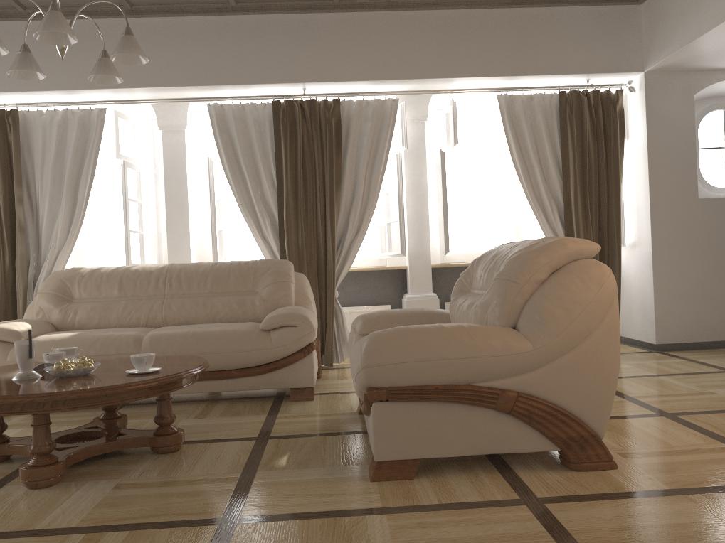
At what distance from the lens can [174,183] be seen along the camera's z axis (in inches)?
218

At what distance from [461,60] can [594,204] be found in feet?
5.35

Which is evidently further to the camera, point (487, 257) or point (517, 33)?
point (517, 33)

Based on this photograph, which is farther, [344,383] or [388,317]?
[344,383]

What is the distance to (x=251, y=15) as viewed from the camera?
5.02 m

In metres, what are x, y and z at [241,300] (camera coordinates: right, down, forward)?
(-0.84, 0.20, 4.36)

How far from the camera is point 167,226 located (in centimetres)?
553

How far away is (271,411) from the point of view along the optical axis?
361cm

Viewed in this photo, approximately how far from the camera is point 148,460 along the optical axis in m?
2.76

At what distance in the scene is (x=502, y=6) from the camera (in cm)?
509

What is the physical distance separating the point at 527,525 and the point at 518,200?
4.60 meters

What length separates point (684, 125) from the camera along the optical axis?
5194 millimetres

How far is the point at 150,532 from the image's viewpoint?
1987 mm

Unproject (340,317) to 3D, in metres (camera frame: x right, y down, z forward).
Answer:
(-0.18, 0.38, 5.23)

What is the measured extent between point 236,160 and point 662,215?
354cm

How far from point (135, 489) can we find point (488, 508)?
52.0 inches

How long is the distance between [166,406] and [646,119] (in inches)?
172

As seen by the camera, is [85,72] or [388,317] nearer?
[388,317]

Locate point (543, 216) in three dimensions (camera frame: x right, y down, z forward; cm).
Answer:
(153, -46, 532)

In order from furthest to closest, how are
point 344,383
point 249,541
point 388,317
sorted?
point 344,383, point 388,317, point 249,541

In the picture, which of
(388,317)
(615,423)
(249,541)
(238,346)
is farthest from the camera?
(238,346)

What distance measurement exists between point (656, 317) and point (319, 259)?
9.25 feet

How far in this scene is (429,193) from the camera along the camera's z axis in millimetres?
5999
